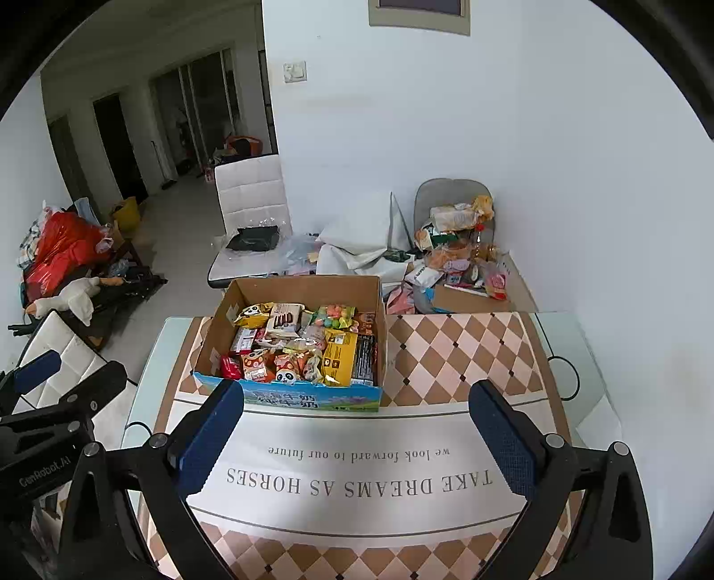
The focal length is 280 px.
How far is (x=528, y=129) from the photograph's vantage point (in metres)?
0.709

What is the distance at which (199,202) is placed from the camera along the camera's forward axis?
9.177ft

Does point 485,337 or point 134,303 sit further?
point 134,303

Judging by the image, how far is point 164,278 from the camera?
1.885 meters

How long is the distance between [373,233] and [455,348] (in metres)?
0.714

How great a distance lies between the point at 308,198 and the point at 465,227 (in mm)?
701

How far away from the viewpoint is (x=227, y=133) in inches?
128.39

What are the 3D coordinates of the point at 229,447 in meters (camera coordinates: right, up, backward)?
(-0.232, -0.271, -0.427)

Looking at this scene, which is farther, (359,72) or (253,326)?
(359,72)

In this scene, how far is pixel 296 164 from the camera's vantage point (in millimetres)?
1067

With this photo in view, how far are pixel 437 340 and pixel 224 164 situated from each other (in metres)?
1.321

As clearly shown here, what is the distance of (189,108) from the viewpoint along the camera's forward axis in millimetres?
2829

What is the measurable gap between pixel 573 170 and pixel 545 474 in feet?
2.807

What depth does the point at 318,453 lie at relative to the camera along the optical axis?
429mm

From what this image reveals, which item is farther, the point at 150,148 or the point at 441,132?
the point at 150,148

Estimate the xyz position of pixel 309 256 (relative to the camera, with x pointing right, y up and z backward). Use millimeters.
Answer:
(-183, 190, -1112)

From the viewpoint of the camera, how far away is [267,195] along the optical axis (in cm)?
131.8

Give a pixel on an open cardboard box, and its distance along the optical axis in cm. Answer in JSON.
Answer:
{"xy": [303, 287], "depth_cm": 58.9}
